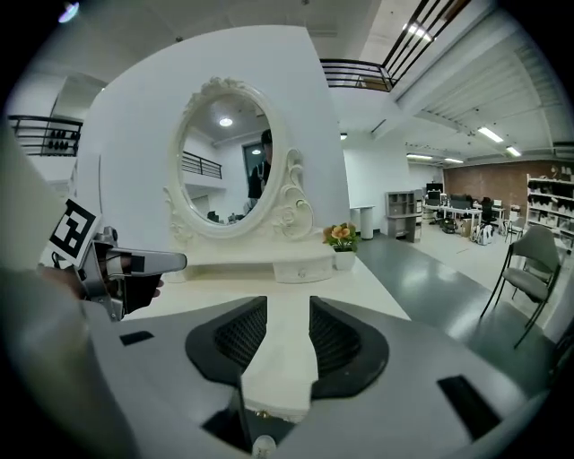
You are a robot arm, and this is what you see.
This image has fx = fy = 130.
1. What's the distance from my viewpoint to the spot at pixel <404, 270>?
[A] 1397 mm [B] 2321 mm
A
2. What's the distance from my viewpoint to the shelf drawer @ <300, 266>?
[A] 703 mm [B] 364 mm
B
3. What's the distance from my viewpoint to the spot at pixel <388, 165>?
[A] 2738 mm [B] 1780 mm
A
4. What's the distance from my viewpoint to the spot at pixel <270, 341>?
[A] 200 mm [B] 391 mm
A
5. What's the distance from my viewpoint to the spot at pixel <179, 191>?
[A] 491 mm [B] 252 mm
A
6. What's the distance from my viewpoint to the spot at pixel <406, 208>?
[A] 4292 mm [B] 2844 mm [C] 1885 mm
B
